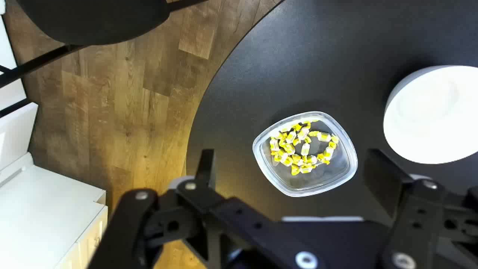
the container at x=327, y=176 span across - 18 centimetres
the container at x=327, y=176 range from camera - 57 centimetres
